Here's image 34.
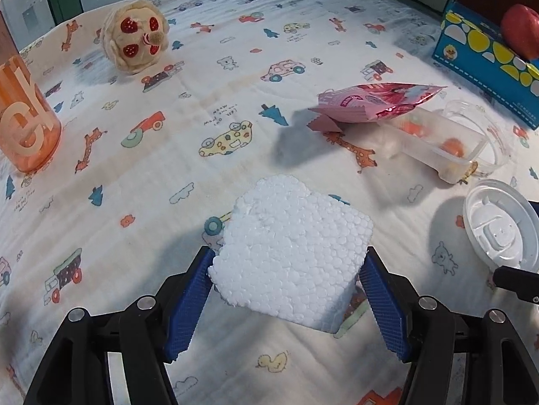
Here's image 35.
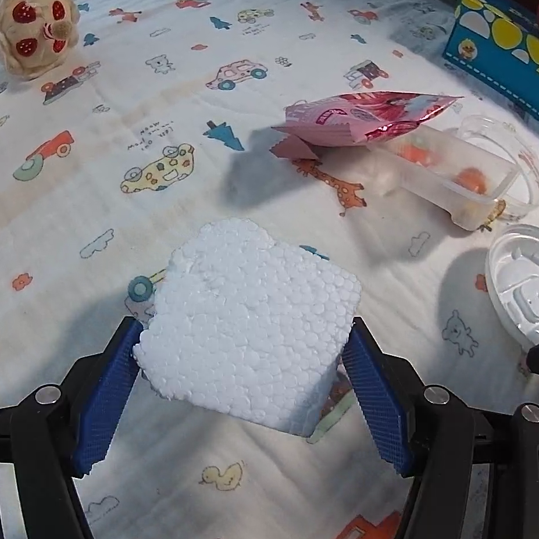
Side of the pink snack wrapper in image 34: right.
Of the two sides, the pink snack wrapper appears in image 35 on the right.
